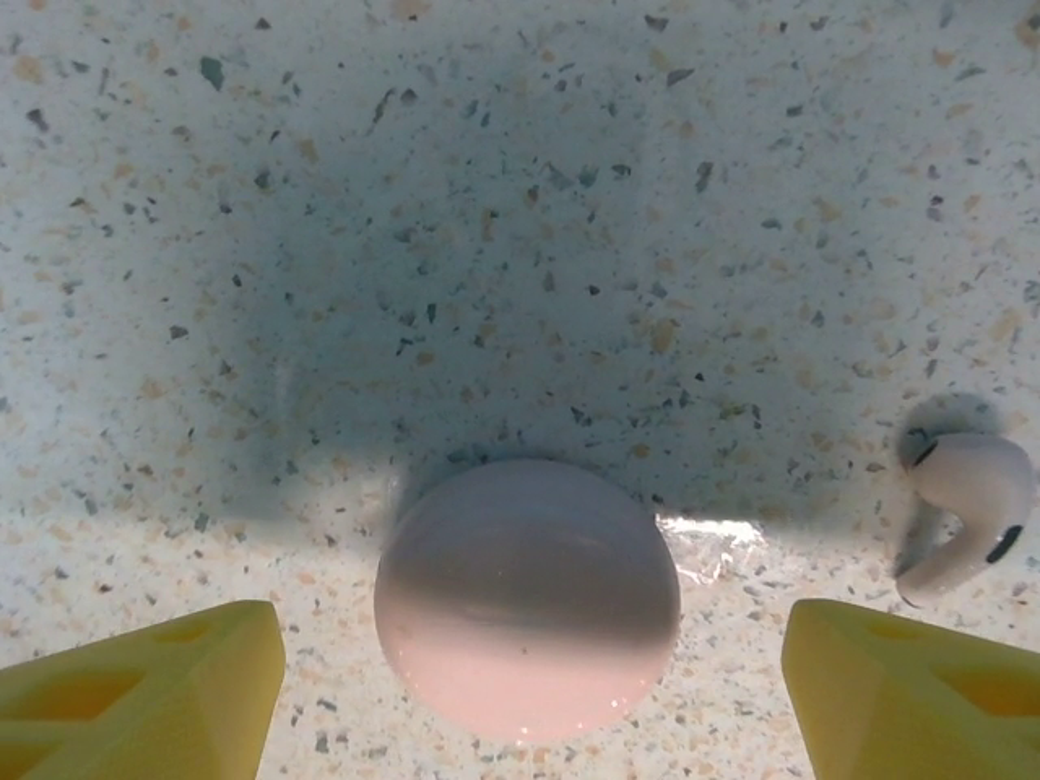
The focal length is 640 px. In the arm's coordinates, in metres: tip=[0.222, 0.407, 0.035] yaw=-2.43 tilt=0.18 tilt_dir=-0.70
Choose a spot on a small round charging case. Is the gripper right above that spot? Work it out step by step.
Small round charging case: pixel (528, 593)
Spot straight below the gripper: (532, 621)
Offset right in the image ≈ 0.000 m
Offset up in the image ≈ 0.004 m
Image right, in the arm's axes = (cos(yaw), sin(yaw)) = (cos(-2.43), sin(-2.43)) = (-0.757, -0.653)
Image up, in the arm's axes = (-sin(yaw), cos(yaw)) = (0.653, -0.757)
Move = offset right × image right + offset up × image up = 0.000 × (-0.757, -0.653) + 0.004 × (0.653, -0.757) = (0.003, -0.003) m
Goal = tip + move = (0.222, 0.407) + (0.003, -0.003) = (0.225, 0.404) m
Length of the move = √(0.003² + (-0.003)²) = 0.004 m
Lined up (within 0.02 m)? 0.004 < 0.02, so yes
